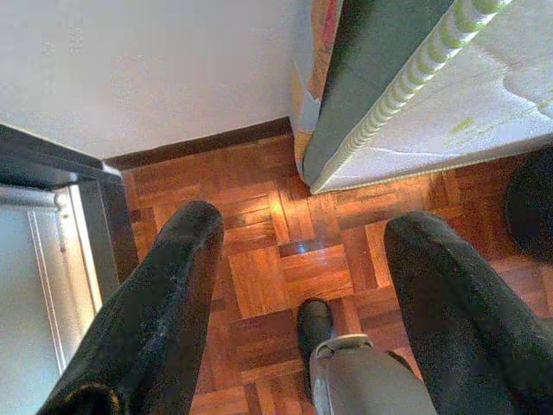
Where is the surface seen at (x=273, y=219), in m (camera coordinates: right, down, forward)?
(-0.007, 0.024, 0.678)

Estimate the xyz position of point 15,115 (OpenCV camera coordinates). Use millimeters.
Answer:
(-293, -102, 389)

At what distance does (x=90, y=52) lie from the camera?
303 millimetres

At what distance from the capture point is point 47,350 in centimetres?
50.7

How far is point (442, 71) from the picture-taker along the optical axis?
14.5cm

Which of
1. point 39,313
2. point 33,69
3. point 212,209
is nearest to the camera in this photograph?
point 212,209

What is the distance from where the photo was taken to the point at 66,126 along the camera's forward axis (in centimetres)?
44.3

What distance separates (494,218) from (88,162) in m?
0.754

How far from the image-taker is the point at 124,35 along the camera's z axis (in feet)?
0.949

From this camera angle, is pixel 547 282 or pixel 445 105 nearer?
pixel 445 105

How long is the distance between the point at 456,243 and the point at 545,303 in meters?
0.800

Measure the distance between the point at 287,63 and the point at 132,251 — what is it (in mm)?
456

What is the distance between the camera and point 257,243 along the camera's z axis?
0.676 m

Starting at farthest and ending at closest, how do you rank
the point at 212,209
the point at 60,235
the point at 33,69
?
the point at 60,235 > the point at 33,69 > the point at 212,209

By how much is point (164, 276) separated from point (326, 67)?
0.610 feet

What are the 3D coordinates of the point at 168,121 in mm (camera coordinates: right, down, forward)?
(-158, -124, 506)

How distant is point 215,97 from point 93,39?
0.593ft

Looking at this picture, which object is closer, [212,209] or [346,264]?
[212,209]

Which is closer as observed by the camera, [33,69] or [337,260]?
[33,69]

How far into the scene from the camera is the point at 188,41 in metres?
0.318

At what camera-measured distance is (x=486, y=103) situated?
21.5 cm

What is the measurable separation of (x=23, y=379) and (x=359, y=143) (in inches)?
20.45

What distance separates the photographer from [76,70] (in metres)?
0.325
